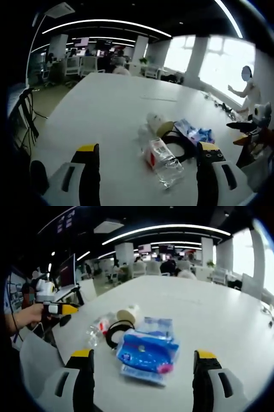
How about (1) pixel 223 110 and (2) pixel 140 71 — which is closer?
(1) pixel 223 110

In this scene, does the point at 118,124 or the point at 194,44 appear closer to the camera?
the point at 118,124

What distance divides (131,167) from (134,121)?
17.8 cm

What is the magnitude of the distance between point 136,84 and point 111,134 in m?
0.56

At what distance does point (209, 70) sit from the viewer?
6.932 ft

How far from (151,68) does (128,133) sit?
3290 mm

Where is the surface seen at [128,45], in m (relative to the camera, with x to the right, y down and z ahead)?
(-1.153, -3.881, 4.917)

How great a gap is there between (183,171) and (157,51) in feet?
19.59

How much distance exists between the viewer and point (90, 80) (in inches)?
23.98

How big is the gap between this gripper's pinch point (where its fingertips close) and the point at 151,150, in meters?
0.08

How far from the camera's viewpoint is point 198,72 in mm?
2522

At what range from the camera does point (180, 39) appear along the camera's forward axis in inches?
123.56

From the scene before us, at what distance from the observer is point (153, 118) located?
0.30 m

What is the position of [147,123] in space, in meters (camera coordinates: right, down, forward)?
(0.004, 0.066, 0.342)

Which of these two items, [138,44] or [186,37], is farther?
[138,44]

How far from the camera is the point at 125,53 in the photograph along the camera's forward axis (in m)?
5.09

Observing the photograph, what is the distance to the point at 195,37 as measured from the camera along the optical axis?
231.7cm

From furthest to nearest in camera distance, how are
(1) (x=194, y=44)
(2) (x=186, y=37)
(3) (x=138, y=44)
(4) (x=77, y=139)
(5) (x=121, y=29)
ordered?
(3) (x=138, y=44) > (5) (x=121, y=29) > (2) (x=186, y=37) > (1) (x=194, y=44) > (4) (x=77, y=139)

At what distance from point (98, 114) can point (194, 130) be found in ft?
1.25

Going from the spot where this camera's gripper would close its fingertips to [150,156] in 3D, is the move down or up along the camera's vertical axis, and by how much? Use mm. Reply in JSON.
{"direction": "down", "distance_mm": 61}

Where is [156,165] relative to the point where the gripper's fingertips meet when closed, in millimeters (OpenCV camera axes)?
(24, 77, 38)

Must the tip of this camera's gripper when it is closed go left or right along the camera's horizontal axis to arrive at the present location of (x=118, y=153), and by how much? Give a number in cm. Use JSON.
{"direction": "left", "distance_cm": 6.6}

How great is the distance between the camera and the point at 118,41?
4.54 m

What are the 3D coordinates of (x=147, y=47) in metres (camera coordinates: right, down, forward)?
(0.107, -4.049, 5.433)

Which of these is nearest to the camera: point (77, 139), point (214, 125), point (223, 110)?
point (77, 139)

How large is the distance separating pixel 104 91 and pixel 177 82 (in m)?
2.53

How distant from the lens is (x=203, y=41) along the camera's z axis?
208.7 cm
